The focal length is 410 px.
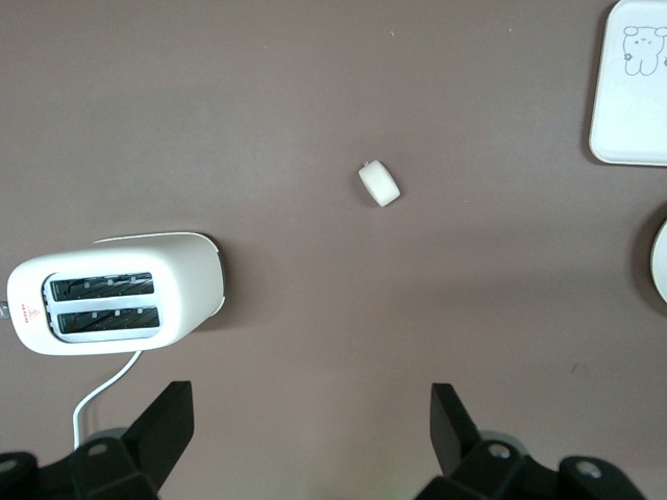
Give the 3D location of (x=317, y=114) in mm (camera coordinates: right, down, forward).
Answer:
(-28, -204, 585)

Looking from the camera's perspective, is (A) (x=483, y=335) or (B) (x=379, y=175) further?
(A) (x=483, y=335)

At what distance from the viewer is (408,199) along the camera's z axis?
0.598 meters

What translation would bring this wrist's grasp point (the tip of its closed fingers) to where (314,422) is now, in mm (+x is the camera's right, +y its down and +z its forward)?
(-26, 212, 492)

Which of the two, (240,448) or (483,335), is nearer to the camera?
(483,335)

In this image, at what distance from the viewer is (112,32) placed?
0.580 m

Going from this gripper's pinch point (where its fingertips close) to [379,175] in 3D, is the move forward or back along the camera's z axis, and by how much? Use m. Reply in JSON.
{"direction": "forward", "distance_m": 0.394}

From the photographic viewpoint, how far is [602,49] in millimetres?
556

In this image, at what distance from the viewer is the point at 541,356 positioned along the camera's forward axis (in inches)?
24.59

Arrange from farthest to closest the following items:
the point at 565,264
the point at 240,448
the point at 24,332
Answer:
the point at 240,448, the point at 565,264, the point at 24,332

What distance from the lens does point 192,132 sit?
0.597 m

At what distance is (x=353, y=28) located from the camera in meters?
0.567

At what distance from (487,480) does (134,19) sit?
2.304 feet

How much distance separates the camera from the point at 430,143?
1.920ft

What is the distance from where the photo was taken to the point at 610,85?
22.03 inches

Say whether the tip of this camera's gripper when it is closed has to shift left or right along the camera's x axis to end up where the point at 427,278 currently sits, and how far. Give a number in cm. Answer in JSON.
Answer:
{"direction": "right", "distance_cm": 14.9}

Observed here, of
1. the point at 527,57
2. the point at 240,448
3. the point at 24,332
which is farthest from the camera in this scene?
the point at 240,448

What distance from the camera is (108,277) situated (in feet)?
1.626

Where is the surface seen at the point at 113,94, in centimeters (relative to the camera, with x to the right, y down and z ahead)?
(-33.1, -23.7, 59.3)

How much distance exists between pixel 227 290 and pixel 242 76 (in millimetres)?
319

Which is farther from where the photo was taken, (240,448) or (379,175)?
(240,448)

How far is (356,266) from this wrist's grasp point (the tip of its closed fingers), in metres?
0.456

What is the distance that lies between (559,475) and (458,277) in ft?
1.735

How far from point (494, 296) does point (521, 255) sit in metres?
0.073

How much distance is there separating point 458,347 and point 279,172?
38.3 centimetres

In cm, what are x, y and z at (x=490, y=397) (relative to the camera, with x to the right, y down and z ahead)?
(24.4, 22.7, 63.7)

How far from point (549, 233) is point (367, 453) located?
1.479ft
